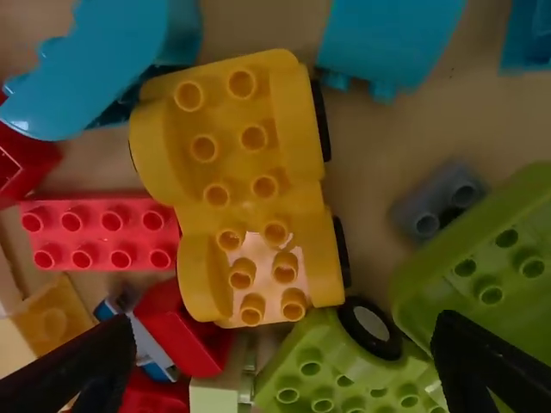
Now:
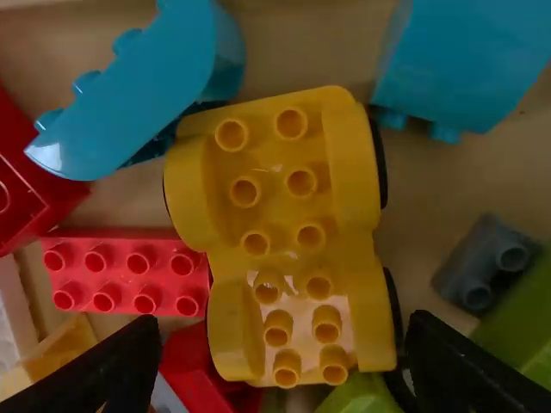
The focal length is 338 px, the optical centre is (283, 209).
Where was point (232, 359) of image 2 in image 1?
[201, 301]
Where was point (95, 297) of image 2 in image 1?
[74, 255]
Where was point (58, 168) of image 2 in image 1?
[27, 128]
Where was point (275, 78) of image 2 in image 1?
[230, 44]
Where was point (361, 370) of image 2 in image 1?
[315, 306]
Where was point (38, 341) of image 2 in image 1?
[22, 300]
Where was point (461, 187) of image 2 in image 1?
[403, 142]
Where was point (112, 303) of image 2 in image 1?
[90, 260]
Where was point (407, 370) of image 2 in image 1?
[357, 307]
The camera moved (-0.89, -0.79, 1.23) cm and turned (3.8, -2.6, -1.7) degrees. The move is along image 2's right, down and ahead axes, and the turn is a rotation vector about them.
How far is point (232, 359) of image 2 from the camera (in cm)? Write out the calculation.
Same point in image 1: (201, 301)
Lens distortion: small
With the camera's turn undone = (201, 301) rotated by (-3.8, 2.6, 1.7) degrees = (213, 322)
Parallax in y = 322 − 359 = -37 px
Pixels from centre = 322 − 209 = 113 px
Depth = (focal length × move down − pixels from centre × move ahead) / parallax = (338 × (-0.79) − 113 × 1.23) / (-37) = (-267.02 − 138.99) / (-37) = -406.01 / (-37) = 11.0 cm
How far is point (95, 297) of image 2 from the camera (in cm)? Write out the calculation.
Same point in image 1: (74, 255)
Lens distortion: small
With the camera's turn undone = (74, 255) rotated by (-3.8, 2.6, 1.7) degrees = (91, 271)
Parallax in y = 271 − 297 = -26 px
Pixels from centre = 271 − 209 = 62 px
Depth = (focal length × move down − pixels from centre × move ahead) / parallax = (338 × (-0.79) − 62 × 1.23) / (-26) = (-267.02 − 76.26) / (-26) = -343.28 / (-26) = 13.2 cm
